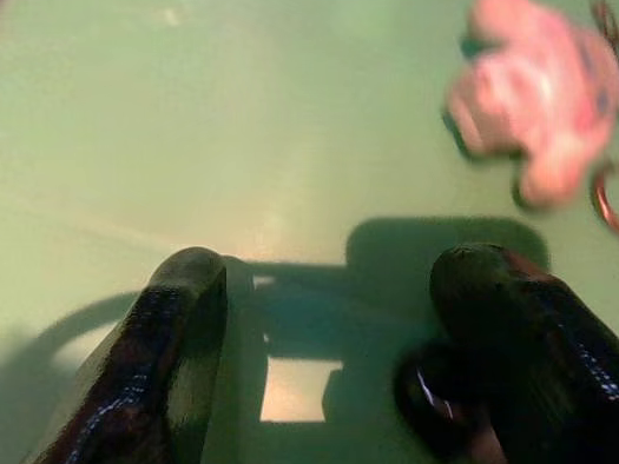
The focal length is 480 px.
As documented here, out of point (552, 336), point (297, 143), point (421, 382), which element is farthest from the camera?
point (297, 143)

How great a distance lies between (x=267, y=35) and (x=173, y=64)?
0.086 ft

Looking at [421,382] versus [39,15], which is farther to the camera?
[39,15]

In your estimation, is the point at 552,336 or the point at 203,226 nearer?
the point at 552,336

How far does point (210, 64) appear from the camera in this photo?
0.418 ft

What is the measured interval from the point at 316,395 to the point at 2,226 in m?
0.083

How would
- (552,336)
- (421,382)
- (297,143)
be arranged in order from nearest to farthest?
(552,336) < (421,382) < (297,143)

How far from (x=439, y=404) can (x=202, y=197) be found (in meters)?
0.071

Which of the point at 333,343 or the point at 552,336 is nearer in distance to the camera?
the point at 552,336

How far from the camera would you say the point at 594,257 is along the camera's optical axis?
4.43 inches

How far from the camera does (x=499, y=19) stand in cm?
11.5

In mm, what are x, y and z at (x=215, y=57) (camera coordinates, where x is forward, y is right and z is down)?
(128, -25, -47)

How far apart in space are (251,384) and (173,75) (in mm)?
81

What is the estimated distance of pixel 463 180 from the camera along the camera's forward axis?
119 millimetres

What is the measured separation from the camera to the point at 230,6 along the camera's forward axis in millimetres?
133

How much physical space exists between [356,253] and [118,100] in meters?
0.073

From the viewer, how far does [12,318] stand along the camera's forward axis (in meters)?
0.105

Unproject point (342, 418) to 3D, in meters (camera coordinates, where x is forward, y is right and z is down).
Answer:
(0.100, 0.007, 0.040)

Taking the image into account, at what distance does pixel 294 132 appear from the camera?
0.122m

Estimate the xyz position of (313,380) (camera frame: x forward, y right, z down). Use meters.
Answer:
(0.103, 0.001, 0.032)

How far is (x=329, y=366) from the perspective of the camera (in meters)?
0.104

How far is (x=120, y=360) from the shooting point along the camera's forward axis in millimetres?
63

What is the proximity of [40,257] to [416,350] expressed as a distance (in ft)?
0.291
